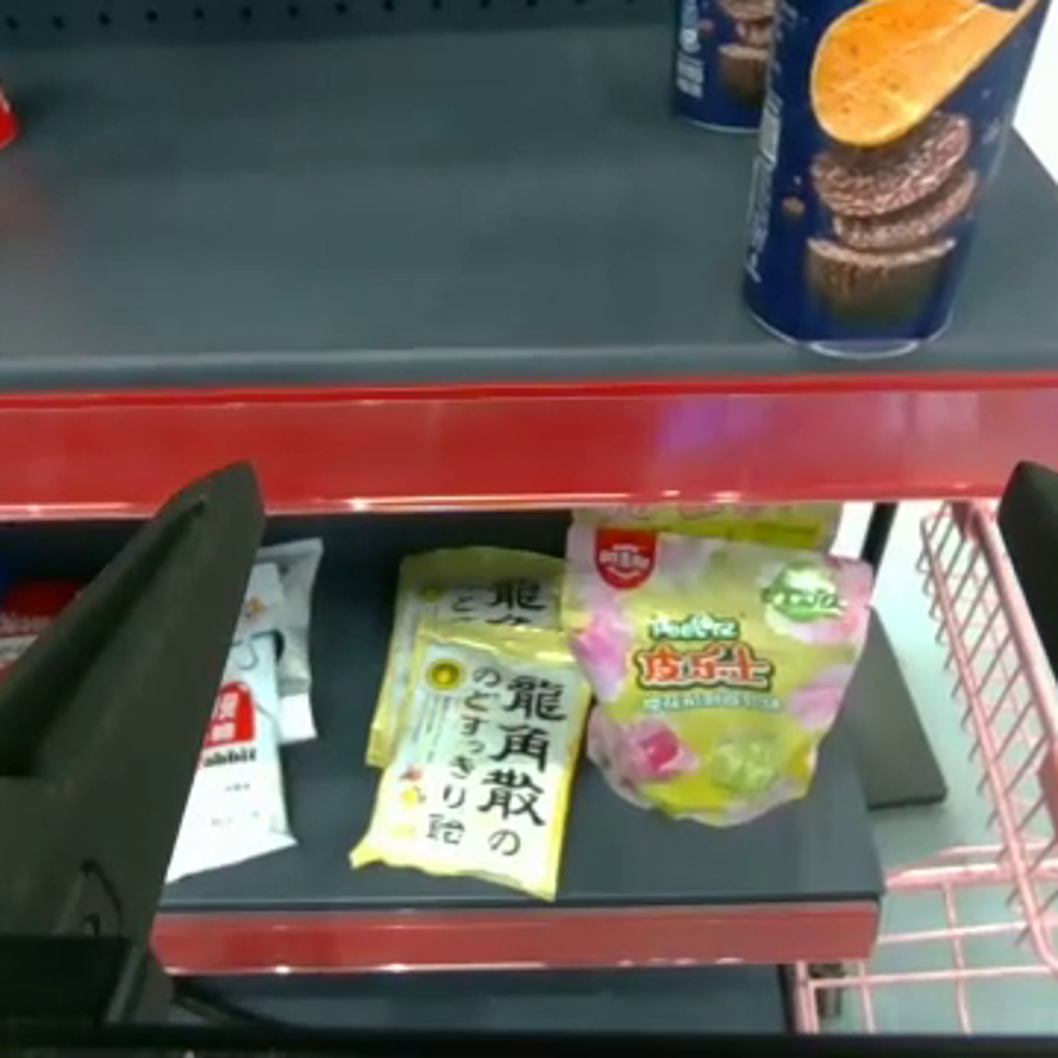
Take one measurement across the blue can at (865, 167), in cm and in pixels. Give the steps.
True size ~ 6.0 cm
Edges: (759, 153), (986, 184)
Apparent size = sqrt((986 - 759)**2 + (184 - 153)**2) = 229 px
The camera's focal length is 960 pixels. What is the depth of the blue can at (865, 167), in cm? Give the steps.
Depth = focal length * true size / apparent size = 960 * 6.0 / 229 = 25.2 cm
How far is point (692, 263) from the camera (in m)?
0.33
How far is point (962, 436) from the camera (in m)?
0.30
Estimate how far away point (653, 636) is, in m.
0.56
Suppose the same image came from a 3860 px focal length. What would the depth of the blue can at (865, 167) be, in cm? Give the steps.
Depth = focal length * true size / apparent size = 3860 * 6.0 / 229 = 101.1 cm
